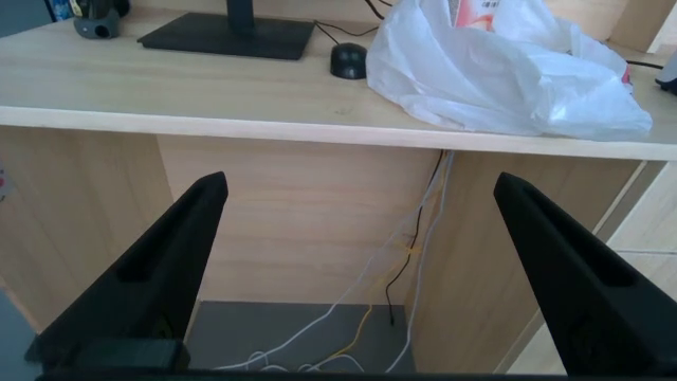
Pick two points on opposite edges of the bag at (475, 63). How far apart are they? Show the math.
True size ≈ 31.0 cm
Edge pixels: (368, 56), (628, 74)
Size in the image = √((628 − 368)² + (74 − 56)²) = 261 px
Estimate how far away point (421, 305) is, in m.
1.063
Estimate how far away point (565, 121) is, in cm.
26.4
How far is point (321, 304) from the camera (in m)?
1.198
